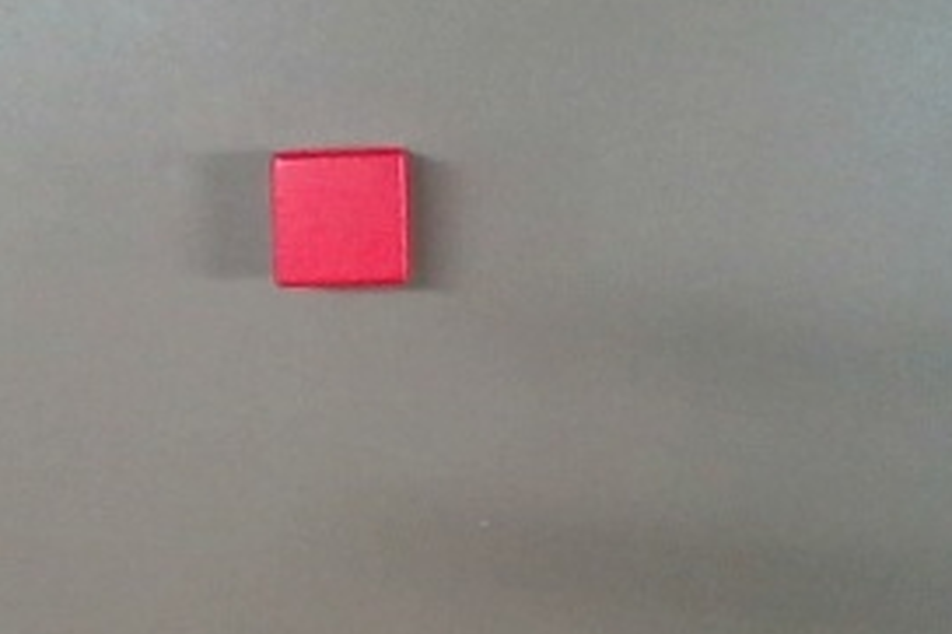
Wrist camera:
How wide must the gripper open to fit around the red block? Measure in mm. My estimate is 50 mm.
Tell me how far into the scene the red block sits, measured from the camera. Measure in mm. About 501 mm.
